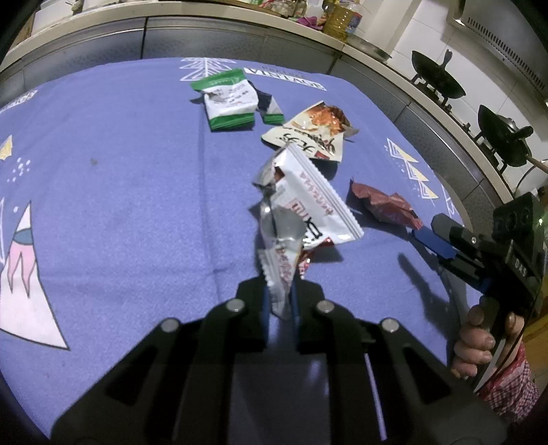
Operator: Do you have the table in sight? Return a boolean.
Robot: true
Operator: What's the depth of the point at (212, 106) in this frame? Report lengths in centimeters.
Robot: roughly 17.6 cm
Operator: I wonder if the point at (192, 119) is further away from the camera than the silver-and-white wrapper located at (298, 209). Return a boolean. If something is missing from the image, reply "none".
Robot: true
